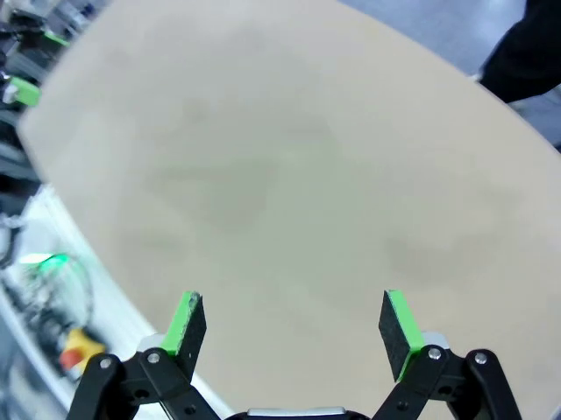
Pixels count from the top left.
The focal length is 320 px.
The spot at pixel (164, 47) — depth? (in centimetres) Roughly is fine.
50
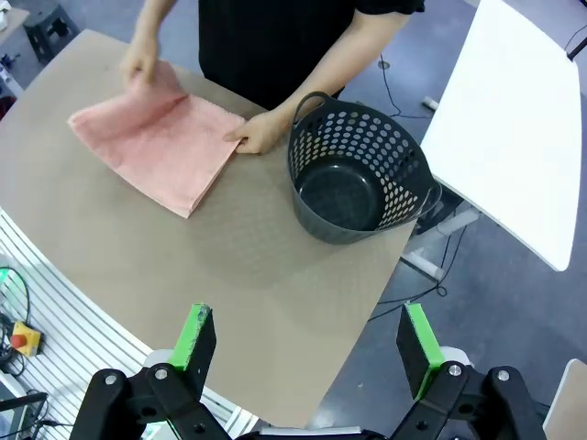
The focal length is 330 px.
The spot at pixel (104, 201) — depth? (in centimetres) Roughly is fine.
67
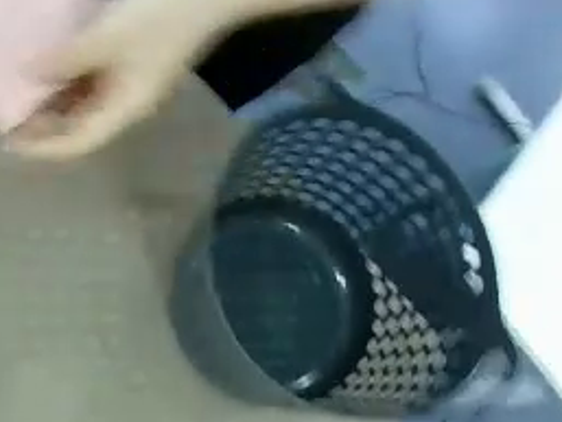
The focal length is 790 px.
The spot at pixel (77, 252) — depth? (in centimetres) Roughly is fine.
70
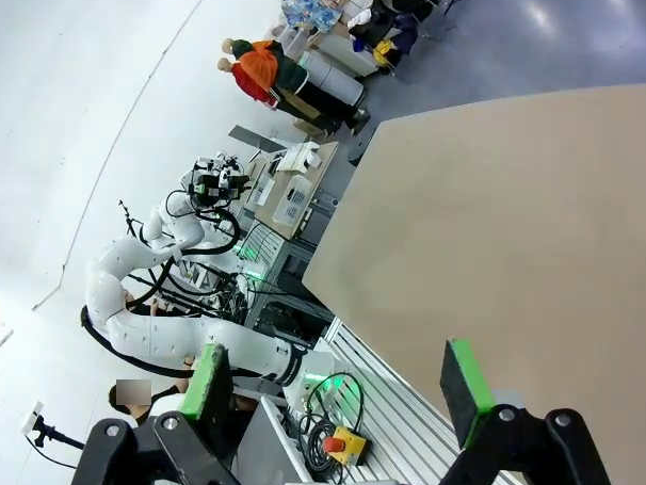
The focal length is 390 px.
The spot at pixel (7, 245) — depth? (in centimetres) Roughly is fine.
341
